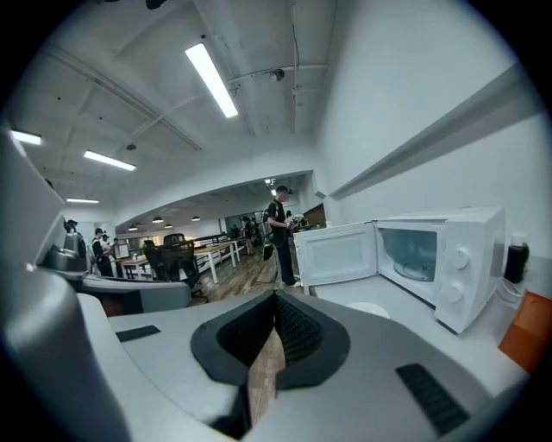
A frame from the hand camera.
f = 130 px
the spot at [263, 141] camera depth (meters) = 2.852
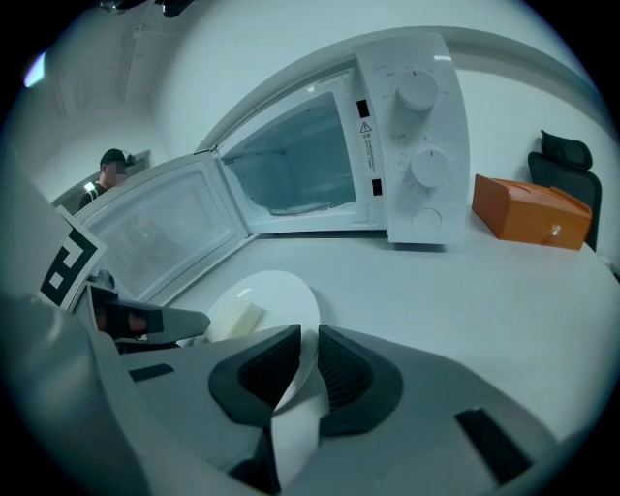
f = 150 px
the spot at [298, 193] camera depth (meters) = 0.533
